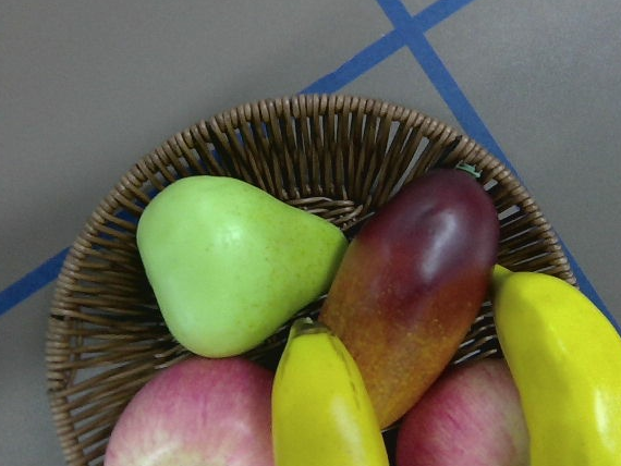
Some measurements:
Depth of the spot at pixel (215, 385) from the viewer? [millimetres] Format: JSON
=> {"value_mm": 192}
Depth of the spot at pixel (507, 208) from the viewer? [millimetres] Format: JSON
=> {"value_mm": 223}
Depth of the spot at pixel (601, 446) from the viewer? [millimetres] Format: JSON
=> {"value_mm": 142}
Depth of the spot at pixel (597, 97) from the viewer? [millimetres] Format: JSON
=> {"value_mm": 256}
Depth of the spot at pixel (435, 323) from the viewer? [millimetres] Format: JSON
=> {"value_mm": 187}
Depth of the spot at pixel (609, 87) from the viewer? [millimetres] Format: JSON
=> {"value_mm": 256}
